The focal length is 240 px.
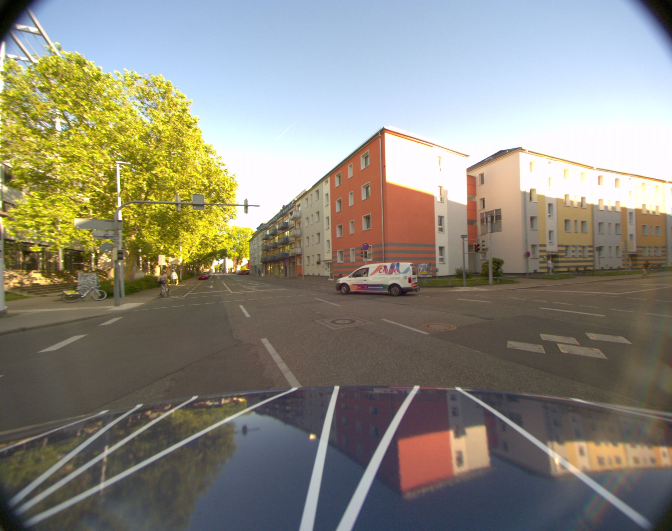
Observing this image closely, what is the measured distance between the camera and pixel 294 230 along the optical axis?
35.6m

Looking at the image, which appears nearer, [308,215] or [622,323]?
[622,323]

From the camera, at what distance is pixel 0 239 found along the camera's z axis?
8.91 metres

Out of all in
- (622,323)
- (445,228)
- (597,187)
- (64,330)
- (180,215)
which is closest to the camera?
(622,323)

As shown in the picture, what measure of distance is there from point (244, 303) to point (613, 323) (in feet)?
43.7

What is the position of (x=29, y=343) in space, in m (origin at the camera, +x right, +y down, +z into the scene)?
(-8.09, 1.97, 6.20)

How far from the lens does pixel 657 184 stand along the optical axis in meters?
31.9

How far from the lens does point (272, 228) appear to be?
54.6 metres

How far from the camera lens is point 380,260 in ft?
62.9

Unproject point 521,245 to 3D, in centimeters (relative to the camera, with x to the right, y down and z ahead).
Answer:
(1751, -210, 2242)

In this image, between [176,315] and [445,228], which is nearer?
[176,315]

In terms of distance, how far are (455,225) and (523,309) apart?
15383 millimetres

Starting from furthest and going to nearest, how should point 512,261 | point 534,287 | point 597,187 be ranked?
point 597,187 > point 512,261 > point 534,287

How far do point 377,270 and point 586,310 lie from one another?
8.12m

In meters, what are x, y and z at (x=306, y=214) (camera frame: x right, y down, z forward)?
(-4.49, -7.75, 34.17)

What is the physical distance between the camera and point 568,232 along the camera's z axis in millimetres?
25540

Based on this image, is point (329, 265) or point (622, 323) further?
point (329, 265)

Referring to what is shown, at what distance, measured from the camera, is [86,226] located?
1155 centimetres

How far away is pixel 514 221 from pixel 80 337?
30031 millimetres

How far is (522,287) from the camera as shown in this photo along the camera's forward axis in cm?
1652

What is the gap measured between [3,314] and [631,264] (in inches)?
2159

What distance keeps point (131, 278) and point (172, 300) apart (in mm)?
7649

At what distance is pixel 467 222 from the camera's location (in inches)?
1079
